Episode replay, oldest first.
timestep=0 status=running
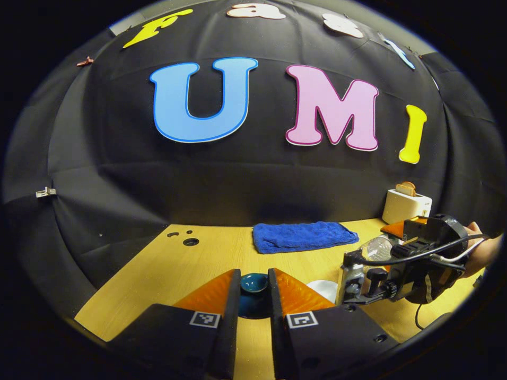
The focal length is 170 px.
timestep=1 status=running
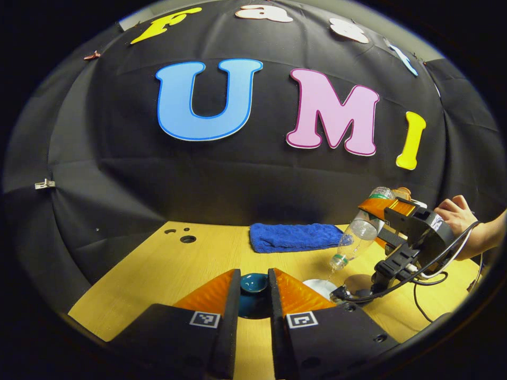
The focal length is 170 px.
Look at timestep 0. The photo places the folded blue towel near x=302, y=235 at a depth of 53 centimeters.
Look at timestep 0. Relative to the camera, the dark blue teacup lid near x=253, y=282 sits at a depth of 12 centimeters.
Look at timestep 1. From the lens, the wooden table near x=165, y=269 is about 33 centimeters away.
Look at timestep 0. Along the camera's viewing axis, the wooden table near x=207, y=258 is 42 centimeters out.
